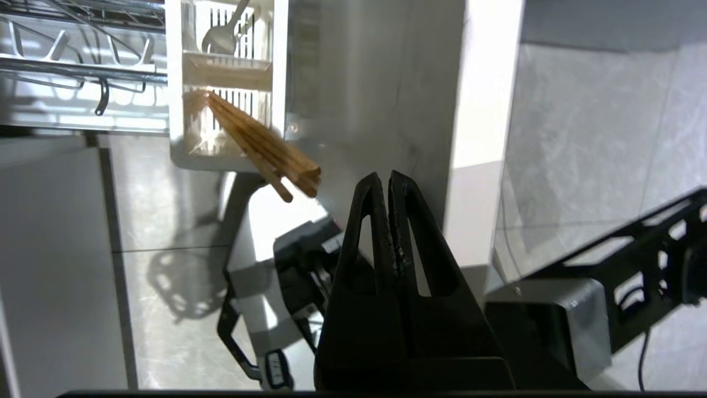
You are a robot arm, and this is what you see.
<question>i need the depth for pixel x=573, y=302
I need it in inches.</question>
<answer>11.8 in</answer>
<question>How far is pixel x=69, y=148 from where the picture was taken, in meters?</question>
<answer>0.611 m</answer>
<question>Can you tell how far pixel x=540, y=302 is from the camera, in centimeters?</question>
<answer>30.5 cm</answer>
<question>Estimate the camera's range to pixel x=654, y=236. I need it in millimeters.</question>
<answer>330 mm</answer>
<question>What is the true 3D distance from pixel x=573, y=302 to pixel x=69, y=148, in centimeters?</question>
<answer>75.9 cm</answer>
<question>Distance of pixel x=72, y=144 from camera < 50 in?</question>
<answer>yep</answer>
